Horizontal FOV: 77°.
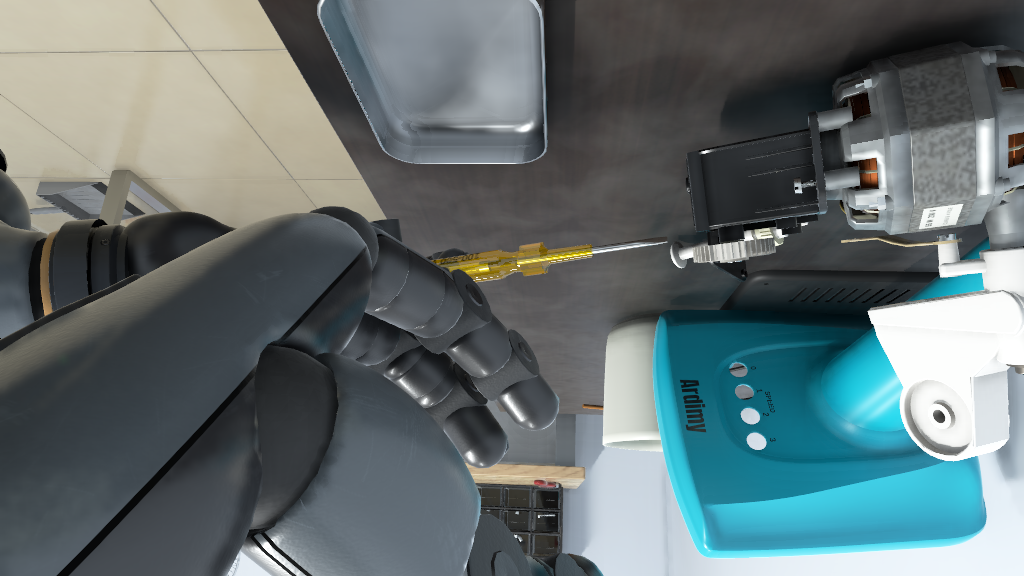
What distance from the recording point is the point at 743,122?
0.348m

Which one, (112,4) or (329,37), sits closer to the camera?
(329,37)

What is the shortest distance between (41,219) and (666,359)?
2675 mm

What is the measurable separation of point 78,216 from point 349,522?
2.698m

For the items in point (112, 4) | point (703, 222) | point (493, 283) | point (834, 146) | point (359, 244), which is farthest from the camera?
point (112, 4)

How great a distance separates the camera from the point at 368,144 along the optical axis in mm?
386

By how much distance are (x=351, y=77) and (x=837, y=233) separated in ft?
1.213

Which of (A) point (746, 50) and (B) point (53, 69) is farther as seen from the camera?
(B) point (53, 69)

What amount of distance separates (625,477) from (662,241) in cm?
215.8

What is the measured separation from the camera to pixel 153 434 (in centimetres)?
6.3

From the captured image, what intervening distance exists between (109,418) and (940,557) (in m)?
0.779

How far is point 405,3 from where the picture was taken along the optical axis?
27.4 centimetres

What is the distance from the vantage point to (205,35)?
4.632 feet

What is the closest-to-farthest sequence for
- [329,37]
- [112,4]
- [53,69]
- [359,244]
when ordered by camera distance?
[359,244] < [329,37] < [112,4] < [53,69]

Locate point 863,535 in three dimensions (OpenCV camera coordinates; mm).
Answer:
(277, 195, 506)

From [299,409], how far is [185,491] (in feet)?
0.064

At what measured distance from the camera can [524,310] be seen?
2.286ft

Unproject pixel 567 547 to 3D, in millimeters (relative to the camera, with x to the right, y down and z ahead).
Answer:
(192, 899, 2221)

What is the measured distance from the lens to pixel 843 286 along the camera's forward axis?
561mm

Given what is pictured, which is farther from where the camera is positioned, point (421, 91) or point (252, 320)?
point (421, 91)

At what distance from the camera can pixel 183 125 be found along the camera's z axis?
1.760 metres

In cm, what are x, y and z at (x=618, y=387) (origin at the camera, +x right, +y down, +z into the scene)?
(11.1, 10.4, 66.8)

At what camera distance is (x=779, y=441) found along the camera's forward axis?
0.528 metres
